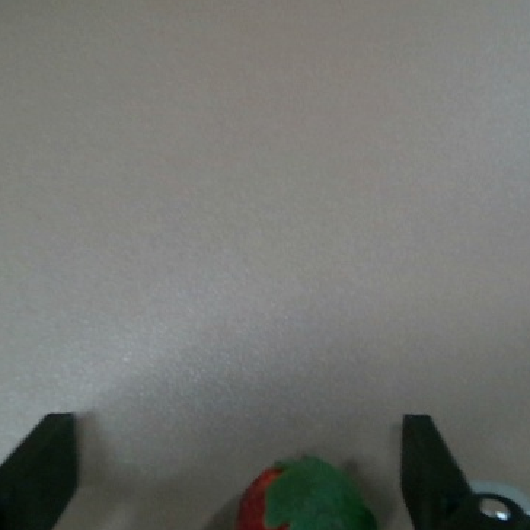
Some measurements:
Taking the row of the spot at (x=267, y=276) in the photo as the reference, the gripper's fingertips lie below it.
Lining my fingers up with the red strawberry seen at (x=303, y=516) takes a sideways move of 0.017 metres right.
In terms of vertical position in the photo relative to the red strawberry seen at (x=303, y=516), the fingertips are further up.
